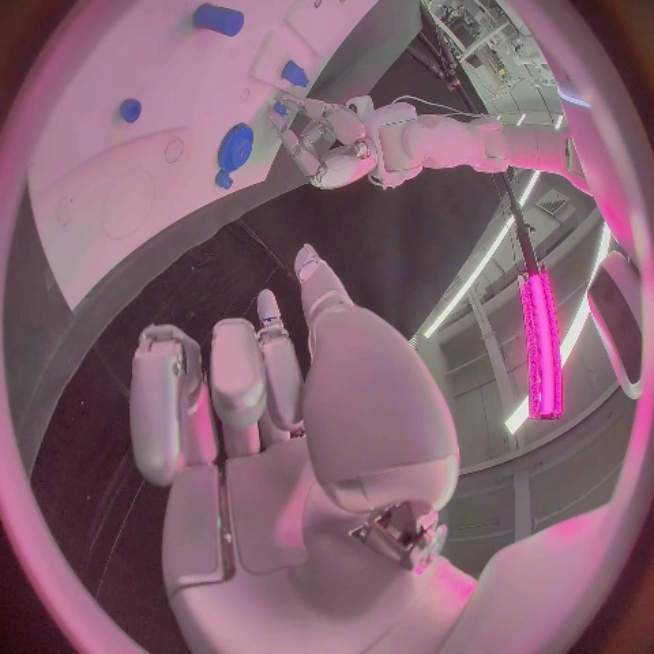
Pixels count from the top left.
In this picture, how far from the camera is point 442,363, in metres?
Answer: It's about 2.540 m away.
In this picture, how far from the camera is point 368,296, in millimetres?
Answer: Close to 1054 mm.
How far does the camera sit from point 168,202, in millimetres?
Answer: Roughly 157 mm from the viewpoint.
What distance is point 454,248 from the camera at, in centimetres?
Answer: That's 85.5 cm.
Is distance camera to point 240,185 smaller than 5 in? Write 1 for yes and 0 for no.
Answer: 0
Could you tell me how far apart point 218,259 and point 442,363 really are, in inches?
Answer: Close to 121.7 in.
